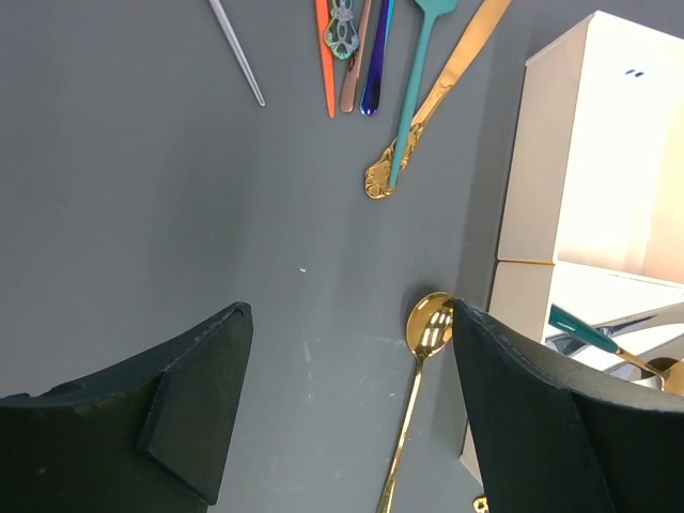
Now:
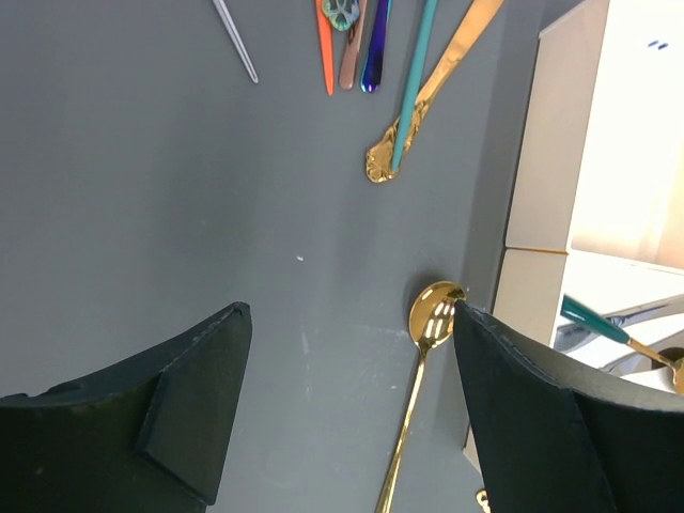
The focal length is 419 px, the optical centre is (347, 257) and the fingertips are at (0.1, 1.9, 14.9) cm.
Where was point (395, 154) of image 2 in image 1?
[393, 172]
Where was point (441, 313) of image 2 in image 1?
[437, 322]
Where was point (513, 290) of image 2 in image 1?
[504, 301]
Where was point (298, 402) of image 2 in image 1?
[300, 409]
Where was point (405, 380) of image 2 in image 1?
[402, 388]
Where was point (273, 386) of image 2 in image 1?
[275, 393]
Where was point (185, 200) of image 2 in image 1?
[193, 213]
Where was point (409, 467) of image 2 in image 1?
[408, 473]
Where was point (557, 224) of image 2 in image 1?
[545, 236]
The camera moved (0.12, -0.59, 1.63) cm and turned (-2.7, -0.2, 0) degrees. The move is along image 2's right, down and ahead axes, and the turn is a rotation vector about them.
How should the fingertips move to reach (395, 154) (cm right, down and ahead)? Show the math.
Same point in image 1: (393, 172)
Lens distortion: small
With the camera's turn undone = (393, 172) rotated by (2.7, 0.2, 0) degrees = (395, 151)
Shift in y = 151 - 154 = -3 px, too small to triangulate
Estimated depth ≈ 29.3 cm
Right of the camera = (x - centre x) * depth / focal length = (395 - 347) * 29.3 / 419 = 3.4 cm
Down from the camera = (y - centre y) * depth / focal length = (154 - 257) * 29.3 / 419 = -7.2 cm
Offset = (right, down, depth) - fingertips = (3.4, -7.2, 29.3) - (0.1, 1.9, 14.9) = (3.3, -9.1, 14.4) cm
Between the fingers? no
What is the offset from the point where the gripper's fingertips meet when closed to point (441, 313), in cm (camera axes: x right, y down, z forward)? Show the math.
Same point in image 1: (437, 322)
Lens distortion: small
With the camera's turn undone = (437, 322) rotated by (2.7, 0.2, 0) degrees = (438, 302)
Shift in y = 302 - 313 = -11 px
Pixels from centre = 302 - 257 = 45 px
Depth = (focal length * move down - pixels from centre * move ahead) / shift = (419 * (-0.59) - 45 * 1.63) / (-11) = (-247.21 - 73.35) / (-11) = -320.56 / (-11) = 29.1 cm
Right of the camera = (x - centre x) * depth / focal length = (441 - 347) * 29.1 / 419 = 6.5 cm
Down from the camera = (y - centre y) * depth / focal length = (313 - 257) * 29.1 / 419 = 3.9 cm
Offset = (right, down, depth) - fingertips = (6.5, 3.9, 29.1) - (0.1, 1.9, 14.9) = (6.4, 2.0, 14.2) cm
Between the fingers? no
